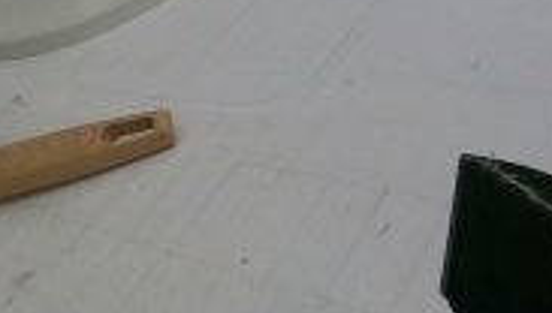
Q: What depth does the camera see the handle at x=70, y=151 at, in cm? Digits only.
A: 26.0
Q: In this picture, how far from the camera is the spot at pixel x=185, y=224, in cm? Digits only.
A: 23.0
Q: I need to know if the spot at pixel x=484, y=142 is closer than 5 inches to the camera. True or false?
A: False
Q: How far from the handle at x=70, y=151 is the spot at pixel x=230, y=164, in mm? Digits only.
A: 67
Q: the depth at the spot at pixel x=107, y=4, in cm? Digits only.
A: 38.2
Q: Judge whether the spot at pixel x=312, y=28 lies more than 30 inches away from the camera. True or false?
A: False
